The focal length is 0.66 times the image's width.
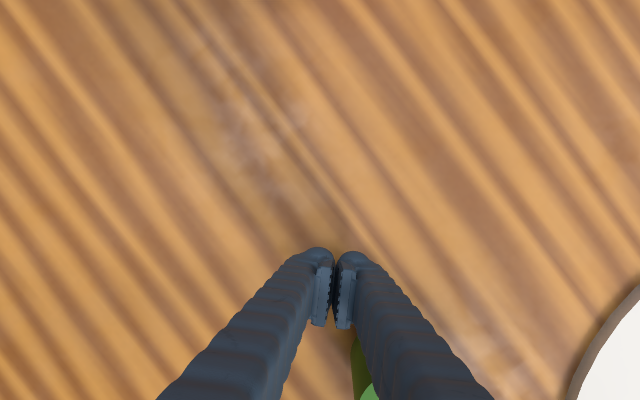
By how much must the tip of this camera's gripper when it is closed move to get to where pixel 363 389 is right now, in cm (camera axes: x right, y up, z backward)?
(1.7, -5.7, 3.5)

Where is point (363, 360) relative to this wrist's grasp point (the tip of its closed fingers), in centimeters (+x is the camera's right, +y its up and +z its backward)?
(2.1, -5.2, 0.1)

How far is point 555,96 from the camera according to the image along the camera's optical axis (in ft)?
1.098

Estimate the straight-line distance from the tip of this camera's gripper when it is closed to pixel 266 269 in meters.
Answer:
0.074

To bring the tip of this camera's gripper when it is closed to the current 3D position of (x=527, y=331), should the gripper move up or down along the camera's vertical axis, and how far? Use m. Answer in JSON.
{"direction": "down", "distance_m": 0.047}

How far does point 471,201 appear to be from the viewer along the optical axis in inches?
13.41

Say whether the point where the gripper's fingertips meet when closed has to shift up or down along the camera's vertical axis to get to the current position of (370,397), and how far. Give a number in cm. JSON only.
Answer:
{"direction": "down", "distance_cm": 6.0}

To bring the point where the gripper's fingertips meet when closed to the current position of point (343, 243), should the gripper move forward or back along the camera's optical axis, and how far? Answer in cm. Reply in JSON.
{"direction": "forward", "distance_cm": 4.8}

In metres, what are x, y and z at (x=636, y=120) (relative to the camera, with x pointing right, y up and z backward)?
(0.247, 0.062, -0.334)

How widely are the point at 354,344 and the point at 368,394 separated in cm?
8.2

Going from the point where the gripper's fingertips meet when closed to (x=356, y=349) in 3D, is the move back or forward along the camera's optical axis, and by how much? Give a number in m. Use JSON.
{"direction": "forward", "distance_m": 0.030}

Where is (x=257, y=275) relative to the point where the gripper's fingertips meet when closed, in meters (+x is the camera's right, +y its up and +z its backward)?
(-0.060, -0.002, -0.052)

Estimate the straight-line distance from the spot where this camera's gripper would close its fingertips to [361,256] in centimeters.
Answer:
2.9

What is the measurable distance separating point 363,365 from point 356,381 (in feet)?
0.037

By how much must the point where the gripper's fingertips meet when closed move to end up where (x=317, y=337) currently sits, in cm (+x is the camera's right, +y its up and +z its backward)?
(-1.1, -5.3, -5.3)

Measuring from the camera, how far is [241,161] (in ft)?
1.131

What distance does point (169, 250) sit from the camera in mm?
350

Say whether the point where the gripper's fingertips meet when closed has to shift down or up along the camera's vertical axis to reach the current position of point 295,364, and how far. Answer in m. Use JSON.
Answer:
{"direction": "down", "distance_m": 0.076}

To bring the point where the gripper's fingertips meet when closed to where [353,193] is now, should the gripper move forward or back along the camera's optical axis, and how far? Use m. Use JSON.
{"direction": "forward", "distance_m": 0.046}
